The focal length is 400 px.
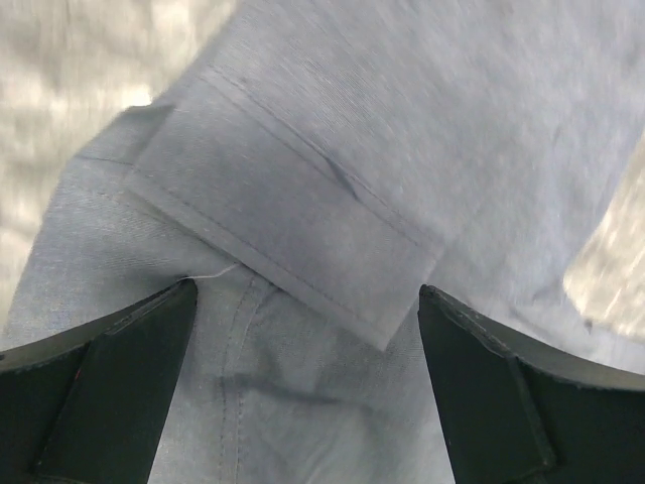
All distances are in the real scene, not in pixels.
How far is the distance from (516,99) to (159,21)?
0.474ft

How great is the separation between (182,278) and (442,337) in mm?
95

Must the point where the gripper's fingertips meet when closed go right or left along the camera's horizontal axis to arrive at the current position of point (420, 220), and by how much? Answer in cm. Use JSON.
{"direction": "right", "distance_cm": 4.9}

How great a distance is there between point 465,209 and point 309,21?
0.099 m

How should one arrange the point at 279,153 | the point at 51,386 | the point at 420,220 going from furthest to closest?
the point at 420,220 > the point at 279,153 > the point at 51,386

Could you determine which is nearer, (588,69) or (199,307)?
(199,307)

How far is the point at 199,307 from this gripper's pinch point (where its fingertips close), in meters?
0.042

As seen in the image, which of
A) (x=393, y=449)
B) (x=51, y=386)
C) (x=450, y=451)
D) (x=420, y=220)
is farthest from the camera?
(x=393, y=449)

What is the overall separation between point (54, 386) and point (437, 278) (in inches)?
5.77

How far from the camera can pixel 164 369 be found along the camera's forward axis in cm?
12.2

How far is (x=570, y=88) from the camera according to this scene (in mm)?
173

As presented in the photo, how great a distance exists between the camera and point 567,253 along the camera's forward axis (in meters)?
0.191

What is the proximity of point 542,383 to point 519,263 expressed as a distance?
0.132 meters

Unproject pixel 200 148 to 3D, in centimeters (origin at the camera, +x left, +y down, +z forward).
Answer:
(4.4, -3.5, 14.2)

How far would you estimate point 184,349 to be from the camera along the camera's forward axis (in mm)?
141

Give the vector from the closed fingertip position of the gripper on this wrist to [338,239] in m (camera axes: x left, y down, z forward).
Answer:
(-0.013, -0.020, 0.012)

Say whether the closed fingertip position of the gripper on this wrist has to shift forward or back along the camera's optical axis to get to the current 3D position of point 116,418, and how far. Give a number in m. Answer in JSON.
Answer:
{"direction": "back", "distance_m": 0.055}

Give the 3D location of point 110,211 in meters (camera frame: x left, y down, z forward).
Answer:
(0.074, -0.012, 0.137)

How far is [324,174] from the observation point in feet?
0.509

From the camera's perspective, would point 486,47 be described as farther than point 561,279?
No

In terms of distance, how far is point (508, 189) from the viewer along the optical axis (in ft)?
0.578

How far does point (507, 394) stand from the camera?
0.078 metres

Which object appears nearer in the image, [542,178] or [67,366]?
[67,366]

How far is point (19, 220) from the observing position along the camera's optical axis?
5.34 inches

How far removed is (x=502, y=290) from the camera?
18.6cm

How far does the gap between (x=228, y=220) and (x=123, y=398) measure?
7.1cm

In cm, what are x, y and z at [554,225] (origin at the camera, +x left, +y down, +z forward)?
(-11.1, -0.9, 18.6)
